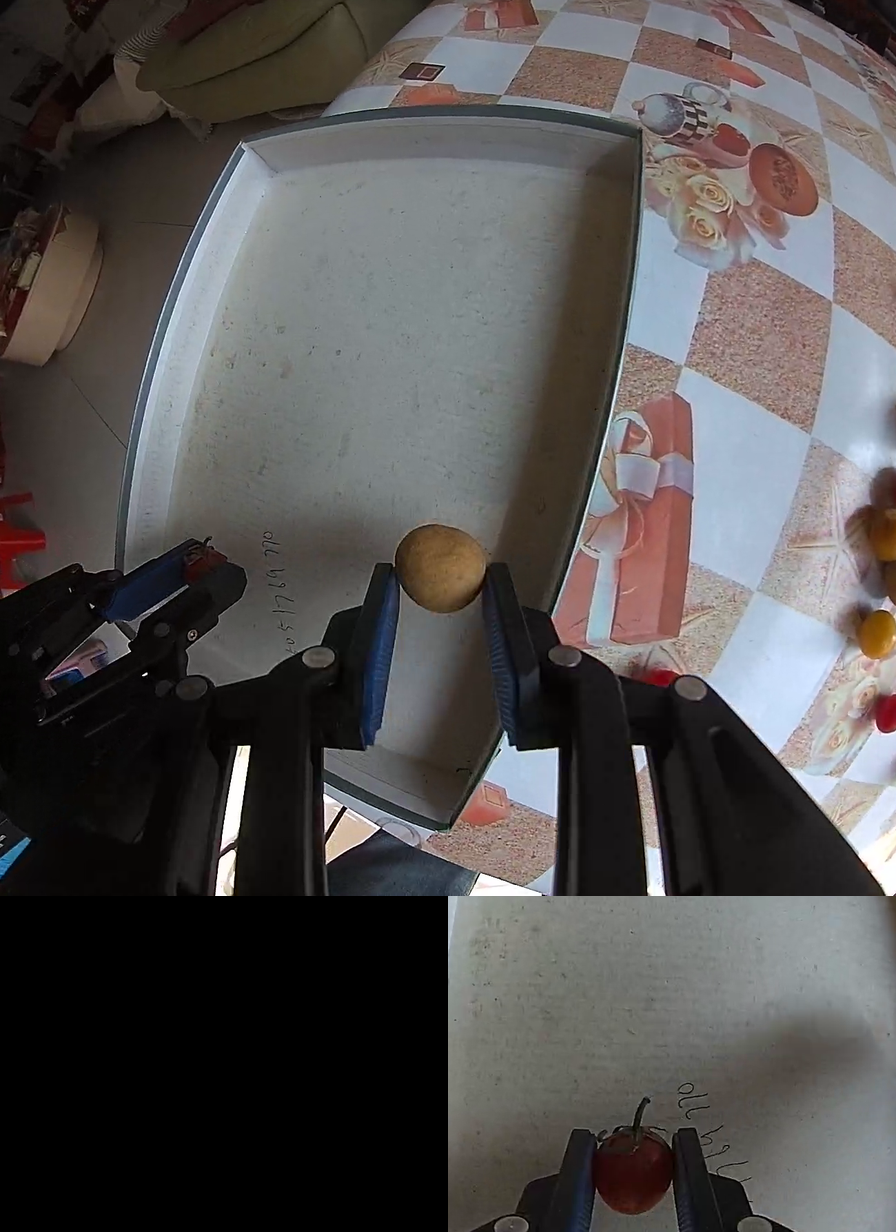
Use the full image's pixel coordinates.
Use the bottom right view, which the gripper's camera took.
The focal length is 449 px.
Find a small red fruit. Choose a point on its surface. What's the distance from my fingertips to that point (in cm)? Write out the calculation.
Where the fingertips would meet: pixel (634, 1143), depth ≈ 13.1 cm
Small red fruit: pixel (634, 1173), depth ≈ 11.0 cm
Forward = object depth - fingertip depth = 11.0 - 13.1 = -2.1 cm
Right of the fingertips ≈ 0.0 cm
Down from the fingertips ≈ 0.2 cm
Total distance = √(forward² + right² + down²) = √((-2.1)² + 0.0² + 0.2²) = 2.1 cm
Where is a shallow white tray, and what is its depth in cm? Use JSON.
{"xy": [458, 937], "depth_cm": 14.9}
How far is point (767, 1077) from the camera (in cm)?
14.9
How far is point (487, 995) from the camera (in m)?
0.145
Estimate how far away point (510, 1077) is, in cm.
14.1
